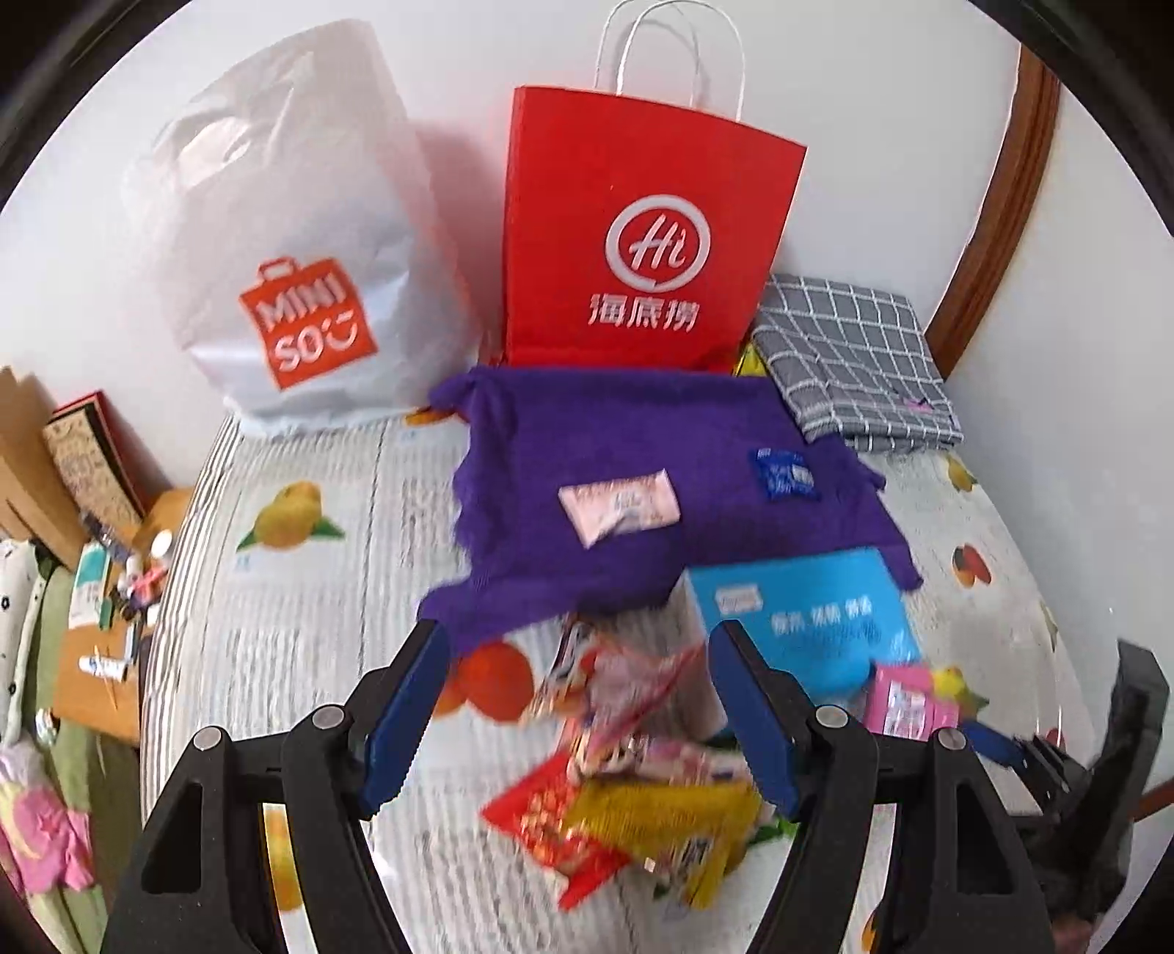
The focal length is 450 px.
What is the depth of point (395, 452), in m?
0.342
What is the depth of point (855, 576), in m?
0.246
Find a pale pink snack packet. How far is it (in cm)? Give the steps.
Position in the image: (621, 503)
Opposite edges: (569, 519), (674, 490)
Size in pixels = √((674 − 569)² + (519 − 490)²) = 109 px
Actual size ≈ 7.8 cm
Depth = focal length × actual size ÷ size in pixels = 450 × 7.8 ÷ 109 = 32.2 cm
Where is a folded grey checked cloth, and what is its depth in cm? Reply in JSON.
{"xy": [855, 360], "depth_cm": 44.2}
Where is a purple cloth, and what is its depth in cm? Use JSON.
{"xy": [632, 448], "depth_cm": 37.0}
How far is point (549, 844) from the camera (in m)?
0.172
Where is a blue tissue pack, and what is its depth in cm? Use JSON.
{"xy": [804, 617], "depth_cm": 22.3}
